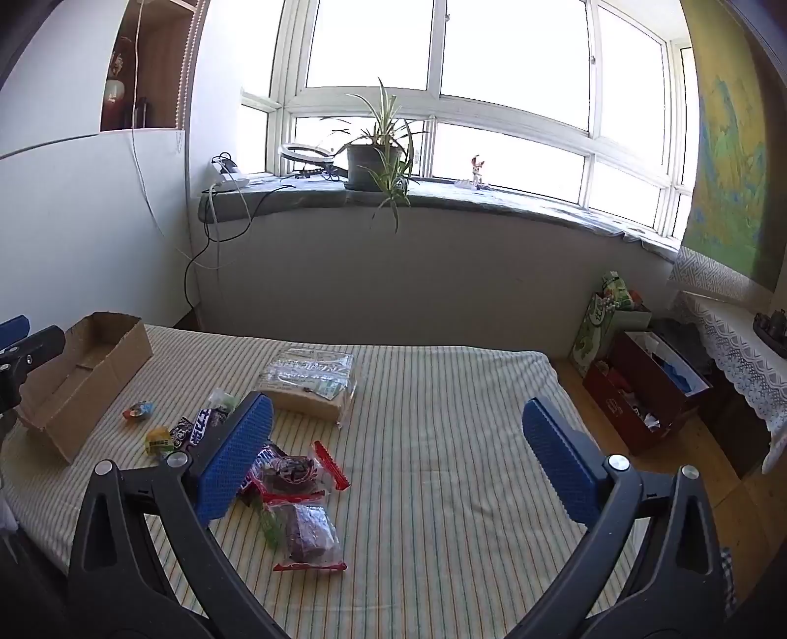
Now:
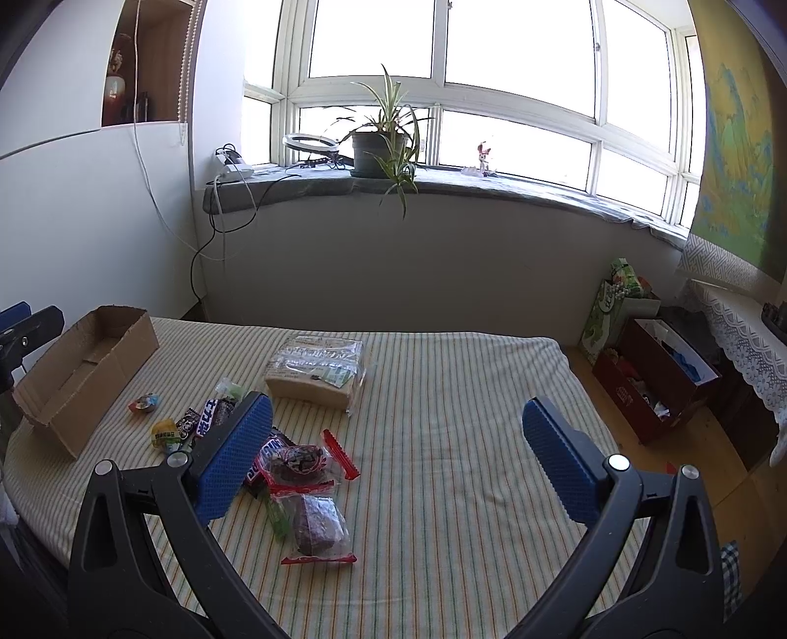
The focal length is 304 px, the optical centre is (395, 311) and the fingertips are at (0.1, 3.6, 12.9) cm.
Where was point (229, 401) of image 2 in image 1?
[222, 411]
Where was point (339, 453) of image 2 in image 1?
[329, 464]
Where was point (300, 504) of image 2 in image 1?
[292, 513]
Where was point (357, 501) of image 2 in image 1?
[347, 510]
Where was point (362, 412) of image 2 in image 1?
[352, 424]
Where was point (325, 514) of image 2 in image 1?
[316, 522]
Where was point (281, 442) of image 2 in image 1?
[273, 452]
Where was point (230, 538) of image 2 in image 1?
[224, 544]
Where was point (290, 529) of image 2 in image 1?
[282, 536]
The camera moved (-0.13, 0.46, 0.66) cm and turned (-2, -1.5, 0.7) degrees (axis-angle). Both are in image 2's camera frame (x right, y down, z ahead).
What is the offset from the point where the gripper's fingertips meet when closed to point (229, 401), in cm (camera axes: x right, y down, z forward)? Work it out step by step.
Same point in image 1: (222, 411)
Lens distortion: too large to triangulate
Depth ≈ 29.2 cm
Right of the camera ≈ -18.6 cm
Down from the camera ≈ 10.1 cm
From the fingertips = (right, down, depth) - fingertips = (-18.6, 10.1, 29.2) - (0.1, 3.6, 12.9) = (-18.7, 6.5, 16.3) cm
Would the fingertips close on that exact spot? no
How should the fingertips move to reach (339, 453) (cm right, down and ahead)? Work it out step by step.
Same point in image 1: (329, 464)
Lens distortion: too large to triangulate
Depth ≈ 24.9 cm
Right of the camera ≈ -5.1 cm
Down from the camera ≈ 12.9 cm
From the fingertips = (right, down, depth) - fingertips = (-5.1, 12.9, 24.9) - (0.1, 3.6, 12.9) = (-5.2, 9.3, 12.0) cm
Would the fingertips close on that exact spot? no
